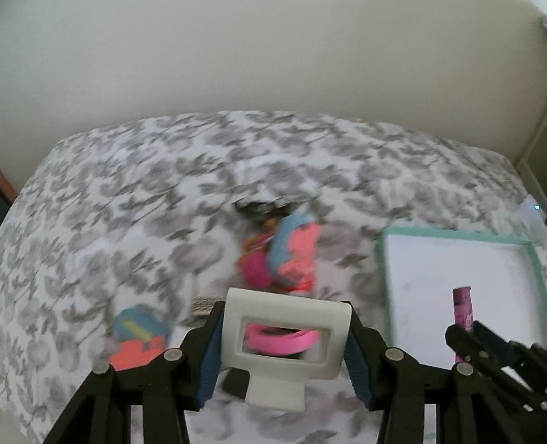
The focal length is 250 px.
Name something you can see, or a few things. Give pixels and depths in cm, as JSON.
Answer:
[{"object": "flowered bedspread", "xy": [118, 216], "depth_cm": 33.4}, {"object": "lighter", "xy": [462, 305], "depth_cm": 14.3}]

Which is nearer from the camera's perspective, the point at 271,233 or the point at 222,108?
the point at 271,233

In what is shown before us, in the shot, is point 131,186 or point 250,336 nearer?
point 250,336

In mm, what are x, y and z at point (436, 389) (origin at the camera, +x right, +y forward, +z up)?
(52, 53, -52)

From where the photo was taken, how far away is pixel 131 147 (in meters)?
0.442

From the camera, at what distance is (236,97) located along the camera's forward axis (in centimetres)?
48.8

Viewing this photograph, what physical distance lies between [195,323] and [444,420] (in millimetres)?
243

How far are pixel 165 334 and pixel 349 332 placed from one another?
200 millimetres

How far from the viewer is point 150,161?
0.406m

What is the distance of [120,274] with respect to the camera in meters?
0.275

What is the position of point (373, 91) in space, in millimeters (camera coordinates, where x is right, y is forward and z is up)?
(201, 437, 273)

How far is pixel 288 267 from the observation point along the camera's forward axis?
8.88 inches

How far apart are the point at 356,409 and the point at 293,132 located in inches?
16.51

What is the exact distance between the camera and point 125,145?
45.0 centimetres

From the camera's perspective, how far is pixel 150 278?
27.2cm

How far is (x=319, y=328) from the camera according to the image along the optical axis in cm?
9.2

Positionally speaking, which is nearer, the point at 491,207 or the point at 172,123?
the point at 491,207

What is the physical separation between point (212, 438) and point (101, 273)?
0.248m
